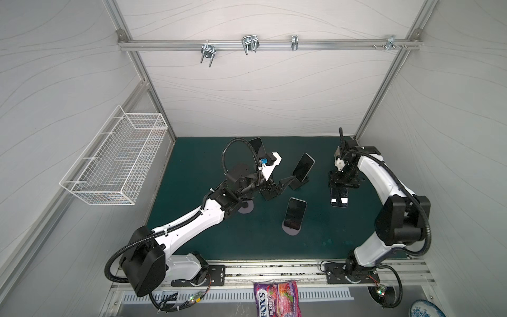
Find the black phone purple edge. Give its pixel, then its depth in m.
(305, 161), 0.940 m
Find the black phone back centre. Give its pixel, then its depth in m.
(256, 145), 1.020 m
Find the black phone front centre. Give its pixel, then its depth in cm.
(296, 214), 79.3 cm
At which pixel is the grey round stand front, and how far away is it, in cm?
(291, 231), 86.1 cm
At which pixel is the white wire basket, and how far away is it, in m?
(112, 168), 0.693 m
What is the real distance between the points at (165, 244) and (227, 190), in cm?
23.2
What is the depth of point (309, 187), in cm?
101.9
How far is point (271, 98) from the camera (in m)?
1.039
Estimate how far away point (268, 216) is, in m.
0.912
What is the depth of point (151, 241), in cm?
45.0
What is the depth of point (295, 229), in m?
0.821
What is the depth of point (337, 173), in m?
0.805
